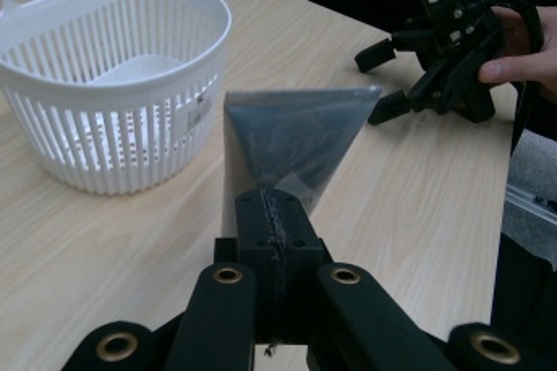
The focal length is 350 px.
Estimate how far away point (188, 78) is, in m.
0.206
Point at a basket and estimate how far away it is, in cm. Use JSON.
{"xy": [107, 65], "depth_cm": 29.5}
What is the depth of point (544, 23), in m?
0.304
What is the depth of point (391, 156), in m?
0.329
